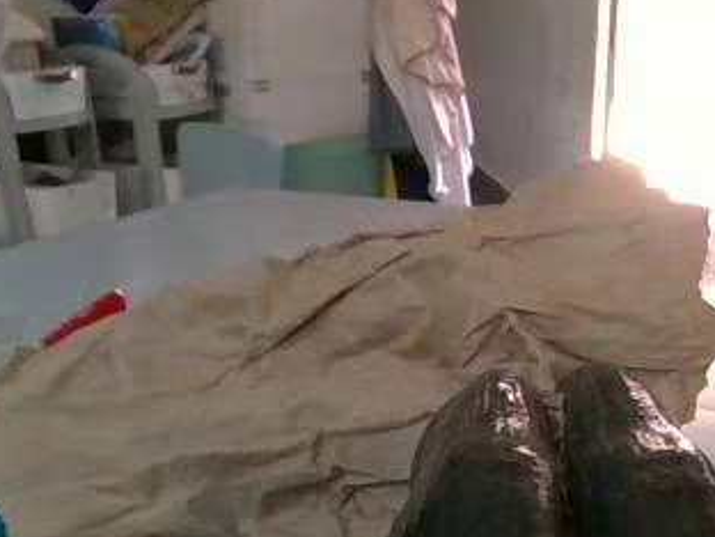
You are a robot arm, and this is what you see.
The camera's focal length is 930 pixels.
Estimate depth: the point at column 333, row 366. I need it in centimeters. Close to 13.5 centimeters.
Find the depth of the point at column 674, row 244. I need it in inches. Maybe 5.4 inches.
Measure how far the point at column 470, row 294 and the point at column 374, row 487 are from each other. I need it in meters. Straight line: 0.030 meters.
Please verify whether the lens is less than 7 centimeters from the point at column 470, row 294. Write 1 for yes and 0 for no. 0
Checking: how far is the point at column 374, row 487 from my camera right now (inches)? 4.7 inches.
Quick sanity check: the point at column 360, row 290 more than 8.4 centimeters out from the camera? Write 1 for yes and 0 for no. 1
